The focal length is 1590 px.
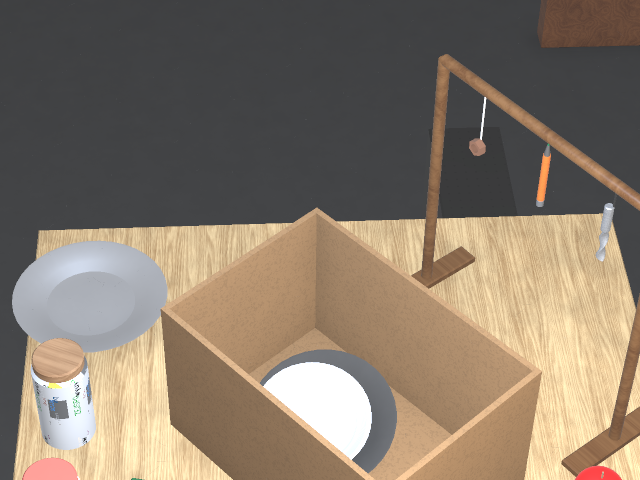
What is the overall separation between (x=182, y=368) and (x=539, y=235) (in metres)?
0.64

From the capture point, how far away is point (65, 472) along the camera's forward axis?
1.82 m

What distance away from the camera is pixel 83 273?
7.389 ft

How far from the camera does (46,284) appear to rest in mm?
2230

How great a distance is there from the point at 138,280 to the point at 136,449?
293 millimetres

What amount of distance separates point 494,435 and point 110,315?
61.6 centimetres

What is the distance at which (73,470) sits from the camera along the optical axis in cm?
182.2

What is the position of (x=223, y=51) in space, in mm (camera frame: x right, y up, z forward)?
(-250, 489, 4119)

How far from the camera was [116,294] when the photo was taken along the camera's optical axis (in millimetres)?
2224

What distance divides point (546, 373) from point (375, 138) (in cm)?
180.5

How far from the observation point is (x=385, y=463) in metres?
2.02

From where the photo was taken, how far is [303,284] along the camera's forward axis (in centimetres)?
210.2

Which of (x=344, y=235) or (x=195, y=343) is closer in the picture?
(x=195, y=343)

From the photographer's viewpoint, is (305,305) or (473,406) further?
(305,305)

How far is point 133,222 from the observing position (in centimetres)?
365.9

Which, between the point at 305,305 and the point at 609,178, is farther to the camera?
the point at 305,305

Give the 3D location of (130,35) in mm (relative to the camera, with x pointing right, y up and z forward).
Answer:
(-497, 536, 4163)

